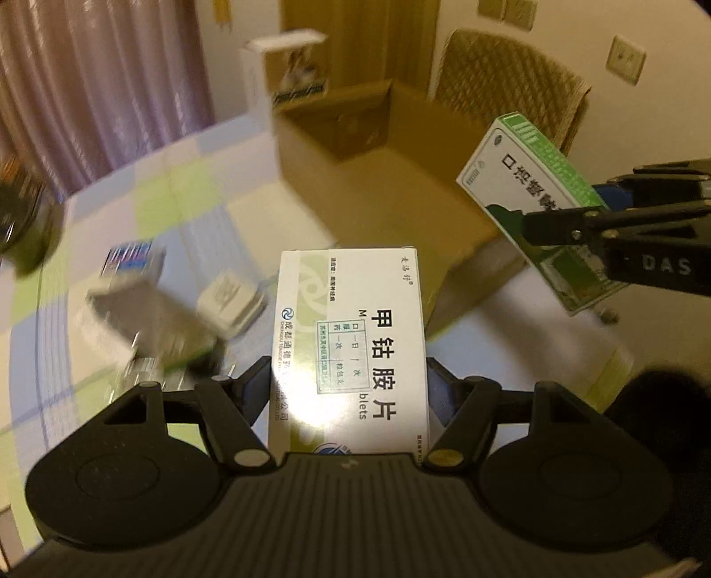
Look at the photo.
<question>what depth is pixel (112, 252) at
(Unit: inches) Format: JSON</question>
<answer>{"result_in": 15.6}</answer>
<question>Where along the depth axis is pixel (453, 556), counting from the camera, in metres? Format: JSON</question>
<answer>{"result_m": 0.036}</answer>
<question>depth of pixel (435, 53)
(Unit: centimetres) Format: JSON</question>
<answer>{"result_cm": 80.6}</answer>
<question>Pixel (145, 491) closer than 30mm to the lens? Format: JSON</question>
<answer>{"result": false}</answer>
